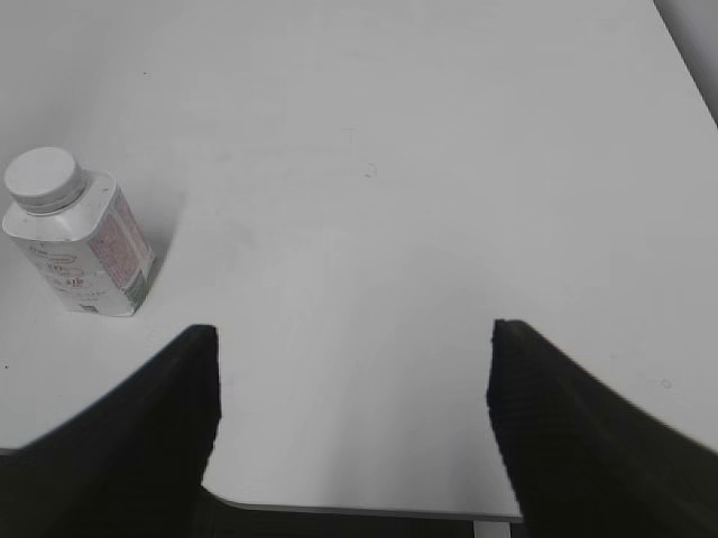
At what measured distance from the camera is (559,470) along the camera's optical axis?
3.42 inches

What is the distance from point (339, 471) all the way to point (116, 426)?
0.273 metres

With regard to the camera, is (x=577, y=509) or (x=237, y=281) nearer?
(x=577, y=509)

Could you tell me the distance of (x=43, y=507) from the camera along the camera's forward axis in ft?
0.199

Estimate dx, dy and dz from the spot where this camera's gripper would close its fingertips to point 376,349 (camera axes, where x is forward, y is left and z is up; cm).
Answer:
(25.6, -1.1, -4.4)

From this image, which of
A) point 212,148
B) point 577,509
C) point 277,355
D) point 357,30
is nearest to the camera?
point 577,509

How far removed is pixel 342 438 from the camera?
341 mm

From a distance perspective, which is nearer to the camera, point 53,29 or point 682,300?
point 682,300

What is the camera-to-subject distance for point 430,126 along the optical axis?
513mm

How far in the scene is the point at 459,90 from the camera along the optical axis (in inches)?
21.40

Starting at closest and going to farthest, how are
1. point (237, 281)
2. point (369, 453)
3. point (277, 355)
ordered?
point (369, 453) < point (277, 355) < point (237, 281)

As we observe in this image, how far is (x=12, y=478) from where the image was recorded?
0.220ft

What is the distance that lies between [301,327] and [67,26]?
48.2cm

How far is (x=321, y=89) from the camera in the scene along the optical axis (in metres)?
0.549

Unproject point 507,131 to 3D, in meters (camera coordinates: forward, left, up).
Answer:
(0.507, -0.134, 0.107)

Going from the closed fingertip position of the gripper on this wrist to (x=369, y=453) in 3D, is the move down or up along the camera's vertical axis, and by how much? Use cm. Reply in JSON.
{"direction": "down", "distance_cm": 9.9}

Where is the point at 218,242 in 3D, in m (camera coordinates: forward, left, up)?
(0.435, 0.113, 0.004)

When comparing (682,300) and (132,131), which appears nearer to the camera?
(682,300)

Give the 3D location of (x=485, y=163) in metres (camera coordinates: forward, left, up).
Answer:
(0.483, -0.108, 0.075)

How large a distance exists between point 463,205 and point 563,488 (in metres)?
0.380

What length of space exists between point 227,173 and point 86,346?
0.594ft

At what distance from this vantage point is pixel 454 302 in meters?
0.398

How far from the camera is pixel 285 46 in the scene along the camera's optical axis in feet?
1.947

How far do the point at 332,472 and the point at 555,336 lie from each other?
0.574 ft

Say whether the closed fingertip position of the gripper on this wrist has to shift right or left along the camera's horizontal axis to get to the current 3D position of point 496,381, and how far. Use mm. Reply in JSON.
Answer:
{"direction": "right", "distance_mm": 29}

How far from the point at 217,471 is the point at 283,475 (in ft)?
0.131

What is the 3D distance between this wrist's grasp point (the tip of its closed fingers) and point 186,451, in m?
0.039
